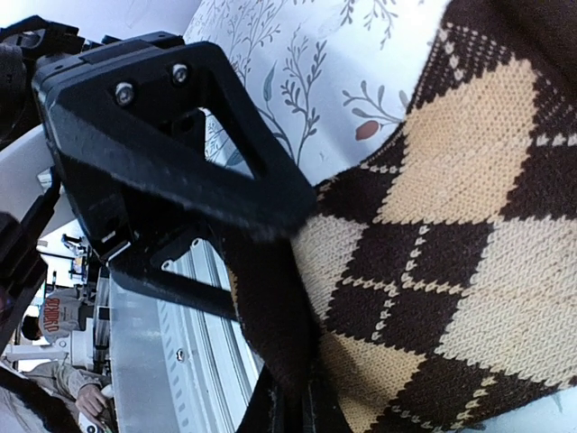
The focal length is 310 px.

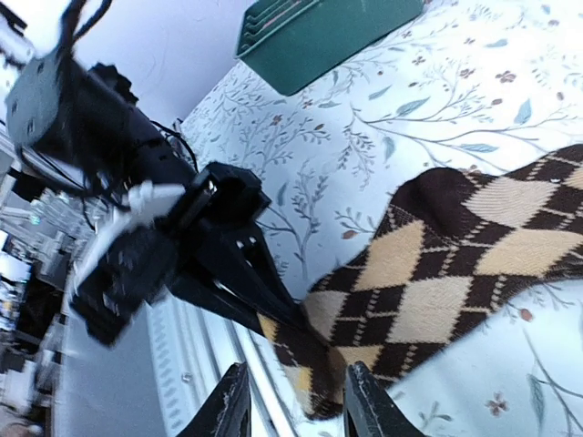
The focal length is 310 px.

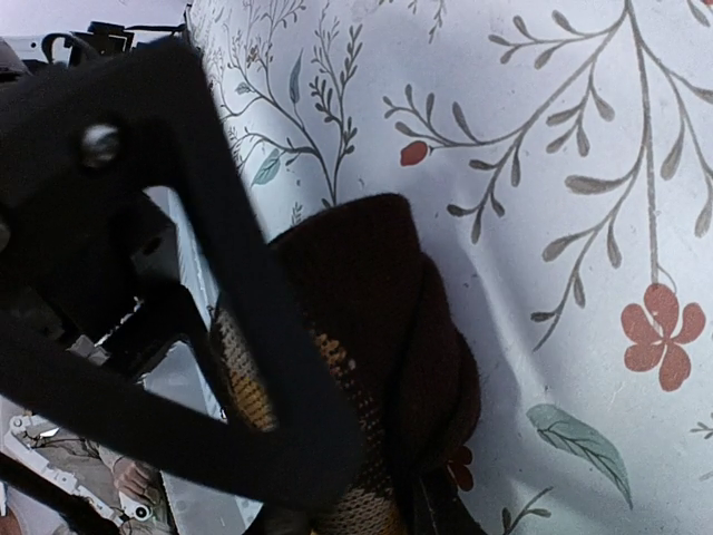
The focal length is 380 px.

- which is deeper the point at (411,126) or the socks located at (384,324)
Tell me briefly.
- The point at (411,126), it's more distant.
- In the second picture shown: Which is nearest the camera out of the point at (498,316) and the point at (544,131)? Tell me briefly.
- That would be the point at (498,316).
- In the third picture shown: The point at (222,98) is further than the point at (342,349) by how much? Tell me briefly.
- 17.7 cm.
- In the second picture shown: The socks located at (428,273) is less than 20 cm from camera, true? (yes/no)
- Yes.
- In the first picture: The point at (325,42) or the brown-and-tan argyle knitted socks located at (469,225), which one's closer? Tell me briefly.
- The brown-and-tan argyle knitted socks located at (469,225) sits closer.
